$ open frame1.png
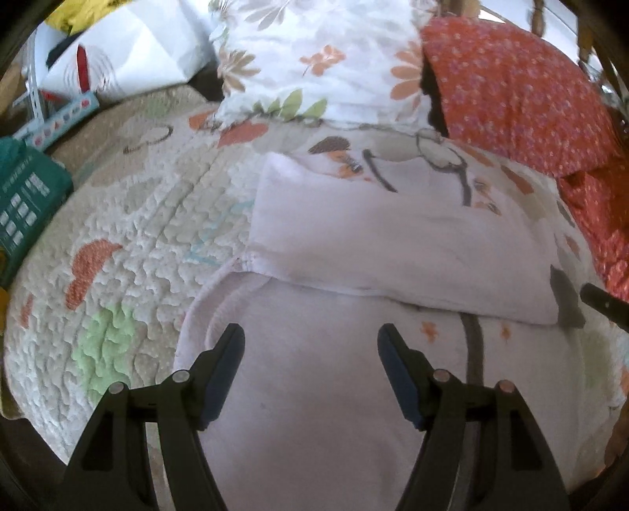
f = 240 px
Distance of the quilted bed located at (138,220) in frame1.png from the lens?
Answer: The range from the camera to the quilted bed located at (138,220) in frame1.png is 222 millimetres.
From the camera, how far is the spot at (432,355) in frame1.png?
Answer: The spot at (432,355) in frame1.png sits 149 millimetres from the camera.
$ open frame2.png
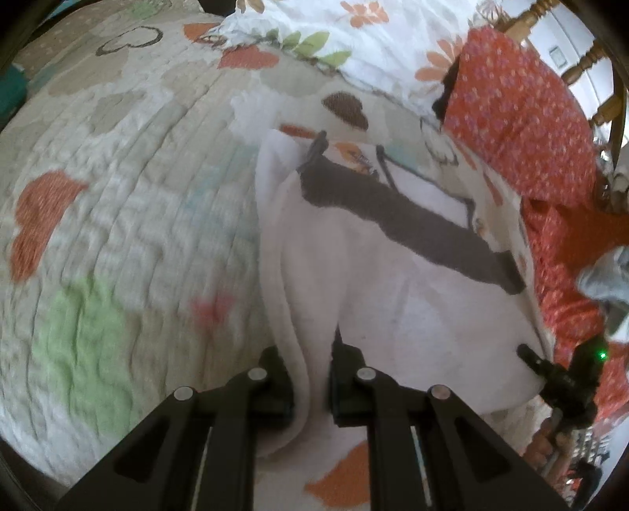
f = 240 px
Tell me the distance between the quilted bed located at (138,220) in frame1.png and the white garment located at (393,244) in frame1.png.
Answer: The 3D distance between the quilted bed located at (138,220) in frame1.png and the white garment located at (393,244) in frame1.png comes to 271 millimetres.
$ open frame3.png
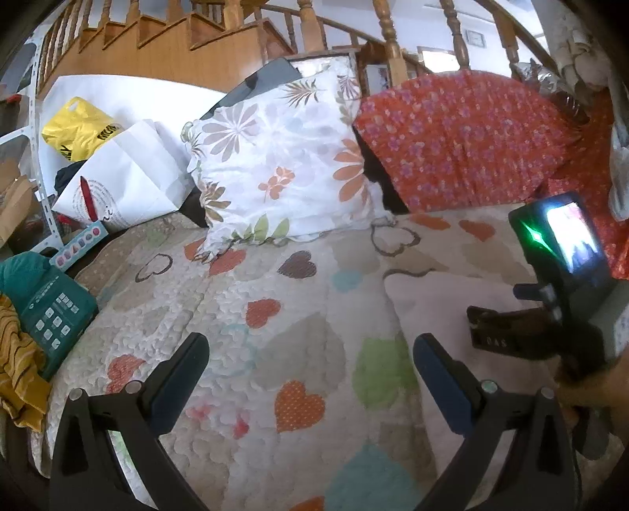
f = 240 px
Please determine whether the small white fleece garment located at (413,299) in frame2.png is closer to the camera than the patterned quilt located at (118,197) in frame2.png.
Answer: No.
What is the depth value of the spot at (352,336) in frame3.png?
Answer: The spot at (352,336) in frame3.png lies at roughly 286 millimetres from the camera.
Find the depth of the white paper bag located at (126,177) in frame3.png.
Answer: The white paper bag located at (126,177) in frame3.png is at a depth of 507 millimetres.
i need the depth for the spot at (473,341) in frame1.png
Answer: Seen from the camera, the spot at (473,341) in frame1.png lies at a depth of 152 millimetres.
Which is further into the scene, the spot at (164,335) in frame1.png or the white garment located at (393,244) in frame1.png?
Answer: Of the pair the spot at (164,335) in frame1.png and the white garment located at (393,244) in frame1.png, the one farther out is the white garment located at (393,244) in frame1.png.
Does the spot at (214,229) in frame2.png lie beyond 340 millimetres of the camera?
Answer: No.
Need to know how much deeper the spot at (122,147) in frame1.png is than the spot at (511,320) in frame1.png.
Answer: Compared with the spot at (511,320) in frame1.png, the spot at (122,147) in frame1.png is farther from the lens by 161 millimetres.
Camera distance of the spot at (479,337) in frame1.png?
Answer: The depth of the spot at (479,337) in frame1.png is 154 millimetres.
